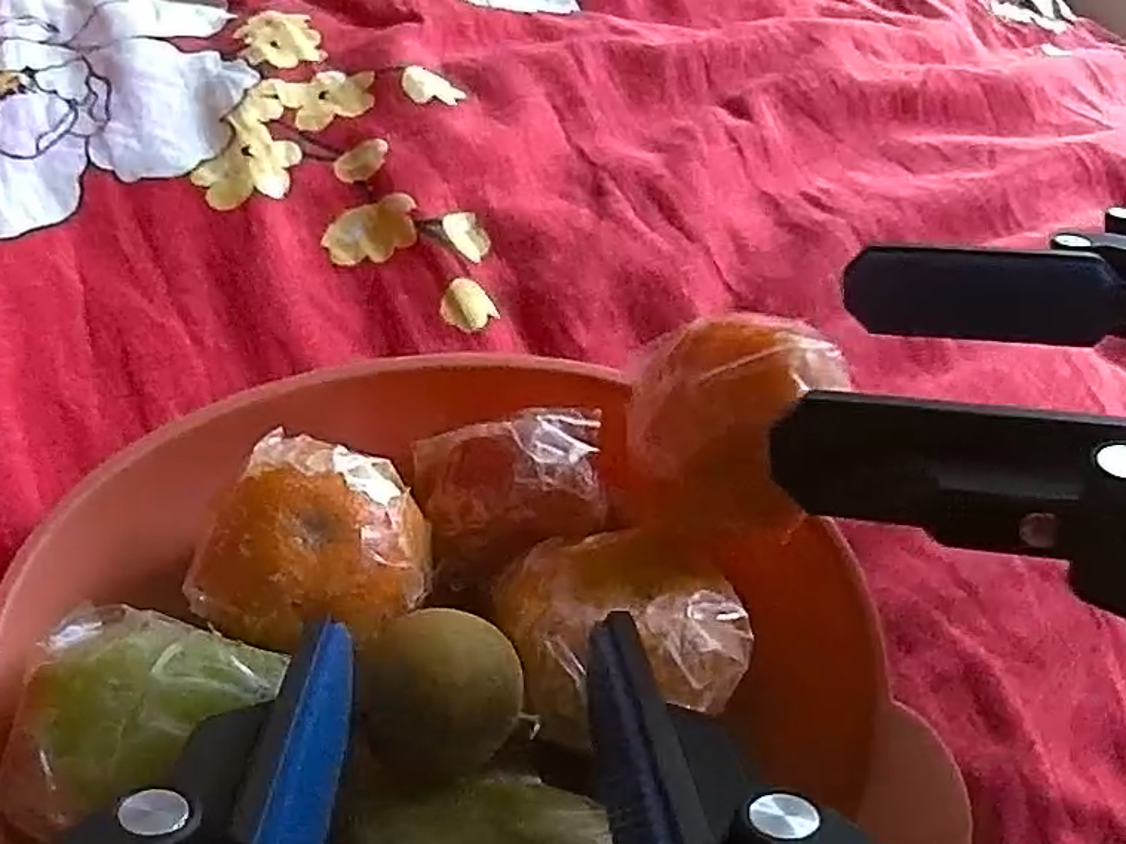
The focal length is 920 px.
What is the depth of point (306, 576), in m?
0.137
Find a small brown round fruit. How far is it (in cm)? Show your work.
Pixel: (444, 693)
Opposite edges: (439, 608), (439, 786)
Apparent span = 786 - 608 = 178 px
Actual span ≈ 2.6 cm
Depth = focal length · actual span / apparent span = 920 · 2.6 / 178 = 13.4 cm
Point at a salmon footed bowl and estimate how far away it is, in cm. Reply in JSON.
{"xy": [110, 516], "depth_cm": 15.2}
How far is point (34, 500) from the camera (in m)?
0.161
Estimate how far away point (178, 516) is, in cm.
16.0
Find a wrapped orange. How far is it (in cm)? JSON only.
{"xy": [724, 411], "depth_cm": 13.3}
